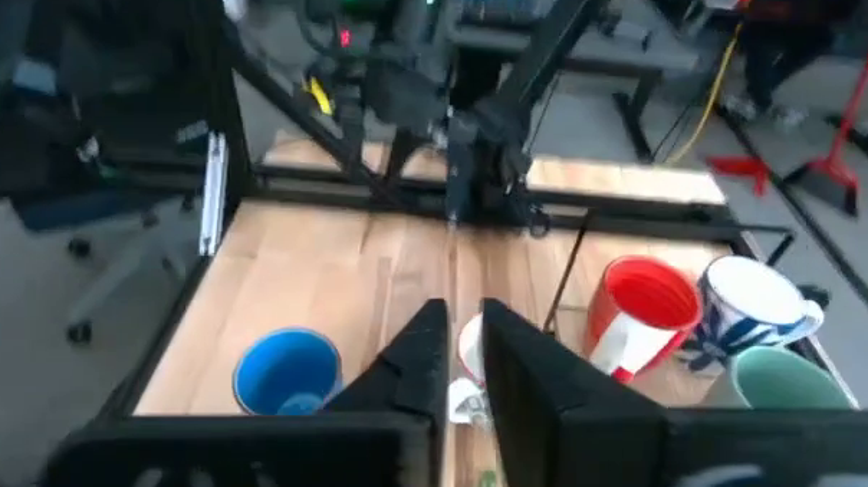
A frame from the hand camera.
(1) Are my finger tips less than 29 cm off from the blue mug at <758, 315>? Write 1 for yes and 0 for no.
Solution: 0
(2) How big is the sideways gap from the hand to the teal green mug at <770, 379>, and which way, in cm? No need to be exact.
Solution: 28 cm right
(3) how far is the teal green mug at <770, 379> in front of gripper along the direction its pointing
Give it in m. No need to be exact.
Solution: about 0.23 m
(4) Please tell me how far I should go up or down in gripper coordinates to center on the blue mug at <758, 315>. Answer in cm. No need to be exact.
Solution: 15 cm down
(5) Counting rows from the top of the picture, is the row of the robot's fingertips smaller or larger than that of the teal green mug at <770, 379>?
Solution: smaller
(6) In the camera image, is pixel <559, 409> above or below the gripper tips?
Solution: below
